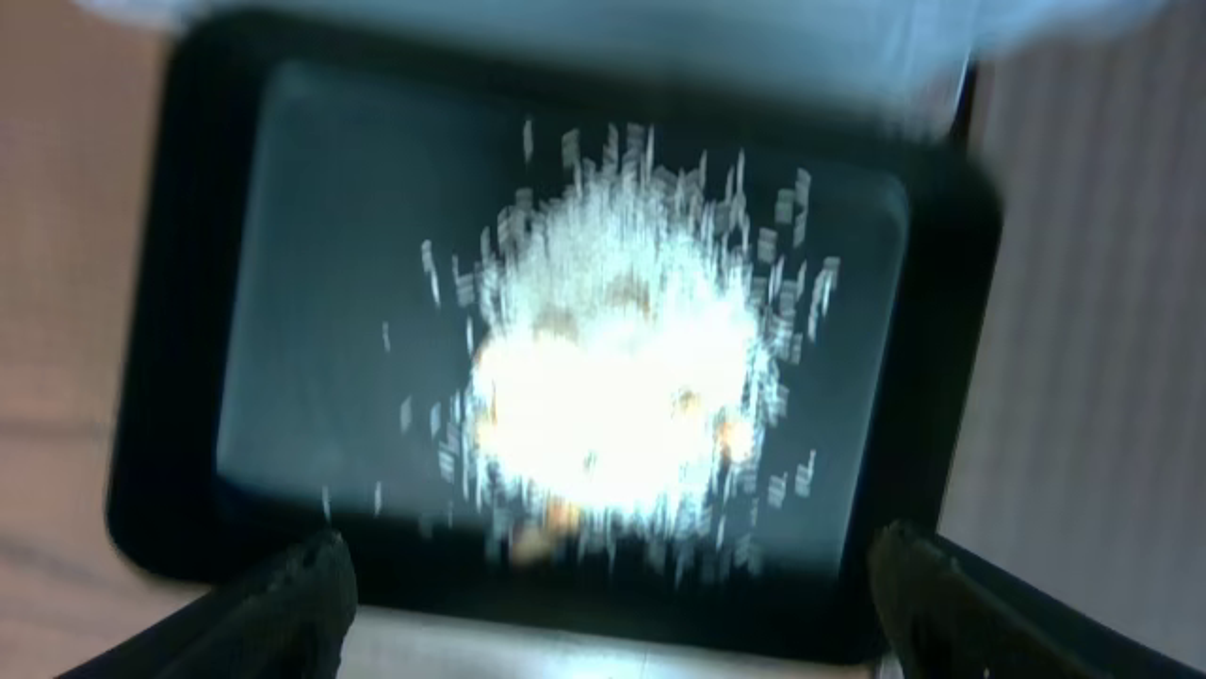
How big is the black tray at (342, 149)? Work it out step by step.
Physical span ≈ 26.8 cm
Opposite edges: (139, 283), (962, 401)
Apparent span = √((962 - 139)² + (401 - 283)²) = 831 px
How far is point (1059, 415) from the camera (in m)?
0.247
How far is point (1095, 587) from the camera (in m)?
0.253
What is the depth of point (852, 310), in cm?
23.9
